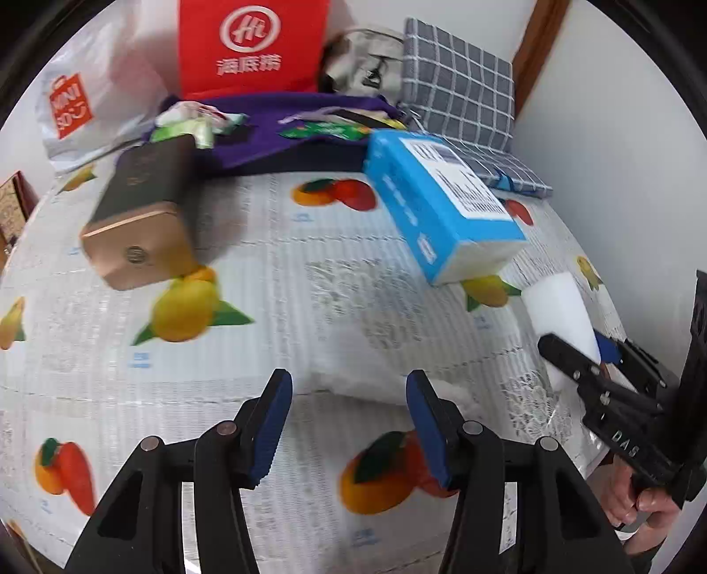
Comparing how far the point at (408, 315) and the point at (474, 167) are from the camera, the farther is the point at (474, 167).
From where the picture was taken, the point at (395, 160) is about 0.208 meters away.
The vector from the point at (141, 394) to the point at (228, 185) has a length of 0.204 meters.
